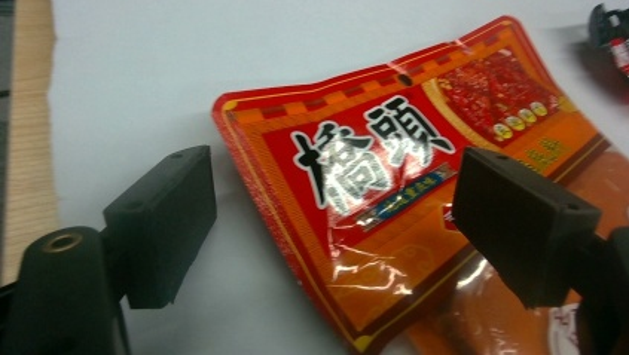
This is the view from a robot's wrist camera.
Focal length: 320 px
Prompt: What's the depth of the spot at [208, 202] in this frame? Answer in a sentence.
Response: The depth of the spot at [208, 202] is 87 millimeters.

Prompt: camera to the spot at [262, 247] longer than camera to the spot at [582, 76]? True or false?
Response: false

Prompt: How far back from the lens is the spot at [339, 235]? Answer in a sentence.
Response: The spot at [339, 235] lies at roughly 100 millimeters from the camera.

